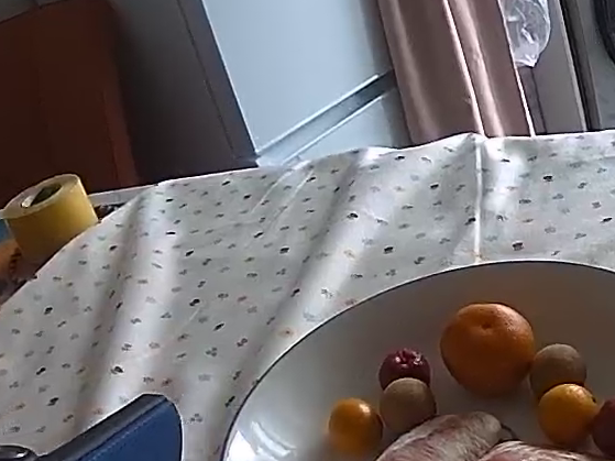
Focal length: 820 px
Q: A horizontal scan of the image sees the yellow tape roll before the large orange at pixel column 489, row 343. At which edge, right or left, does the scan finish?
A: Right
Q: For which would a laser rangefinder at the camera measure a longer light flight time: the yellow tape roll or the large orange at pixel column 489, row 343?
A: The yellow tape roll
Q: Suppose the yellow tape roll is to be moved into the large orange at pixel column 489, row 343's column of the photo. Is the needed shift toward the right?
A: Yes
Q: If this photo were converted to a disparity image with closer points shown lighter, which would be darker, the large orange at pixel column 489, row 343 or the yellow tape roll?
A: The yellow tape roll
